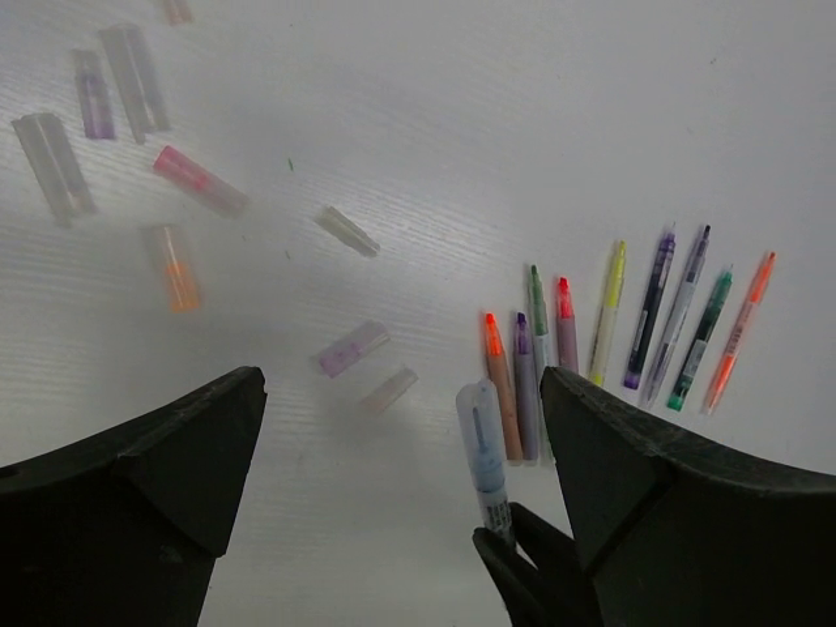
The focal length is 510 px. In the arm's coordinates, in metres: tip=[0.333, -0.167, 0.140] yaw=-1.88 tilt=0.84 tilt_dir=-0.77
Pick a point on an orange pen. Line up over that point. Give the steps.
Orange pen: pixel (498, 365)
Spot straight below the gripper: (302, 317)
Error right in the image ≈ 0.117 m
Error up in the image ≈ -0.038 m
Image right, in the arm's axes = (cos(yaw), sin(yaw)) = (cos(-1.88), sin(-1.88)) = (-0.304, -0.953)
Image up, in the arm's axes = (-sin(yaw), cos(yaw)) = (0.953, -0.304)
Move = error right * image right + error up * image up = 0.117 * (-0.304, -0.953) + (-0.038) * (0.953, -0.304) = (-0.072, -0.100) m
Goal = tip + move = (0.333, -0.167) + (-0.072, -0.100) = (0.261, -0.267) m
Distance to move = sqrt((-0.072)^2 + (-0.100)^2) = 0.123 m
Lined up before the move (within 0.02 m)? 0.123 >= 0.02, so no
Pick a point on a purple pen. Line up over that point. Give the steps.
Purple pen: pixel (524, 355)
Spot straight below the gripper: (302, 317)
Error right in the image ≈ 0.137 m
Error up in the image ≈ -0.035 m
Image right, in the arm's axes = (cos(yaw), sin(yaw)) = (cos(-1.88), sin(-1.88)) = (-0.304, -0.953)
Image up, in the arm's axes = (-sin(yaw), cos(yaw)) = (0.953, -0.304)
Move = error right * image right + error up * image up = 0.137 * (-0.304, -0.953) + (-0.035) * (0.953, -0.304) = (-0.075, -0.120) m
Goal = tip + move = (0.333, -0.167) + (-0.075, -0.120) = (0.258, -0.287) m
Distance to move = sqrt((-0.075)^2 + (-0.120)^2) = 0.142 m
Lined up before the move (within 0.02 m)? 0.142 >= 0.02, so no
